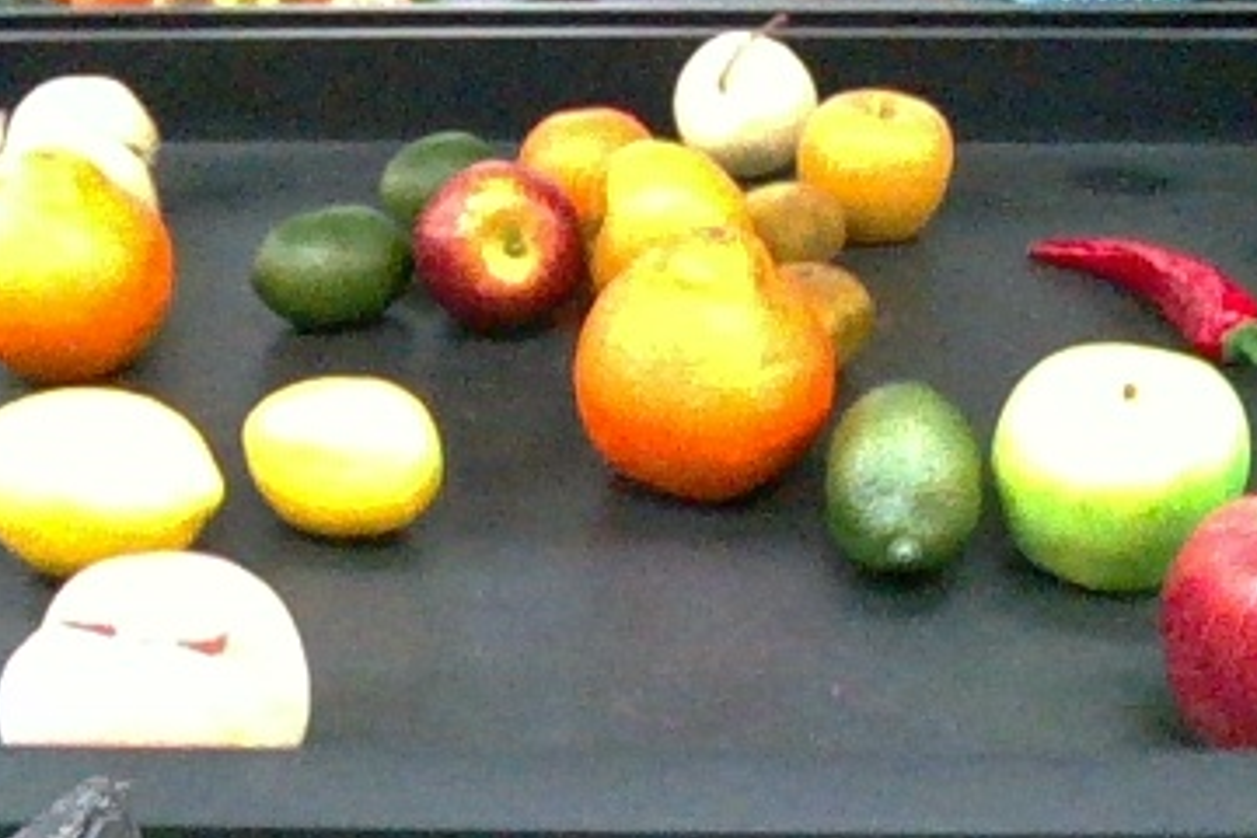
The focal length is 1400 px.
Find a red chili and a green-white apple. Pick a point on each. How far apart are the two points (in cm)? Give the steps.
Red chili: pixel (1220, 315), depth ≈ 67.7 cm
Green-white apple: pixel (1119, 445), depth ≈ 48.1 cm
Offset in the image plane ≈ 14.6 cm
Depth offset = 67.7 - 48.1 = 19.6 cm
Total distance = sqrt(offset in the image plane^2 + depth offset^2) = sqrt(14.6^2 + 19.6^2) = 24.4 cm
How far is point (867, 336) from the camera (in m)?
0.689
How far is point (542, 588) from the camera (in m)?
0.508
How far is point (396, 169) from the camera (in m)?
0.779
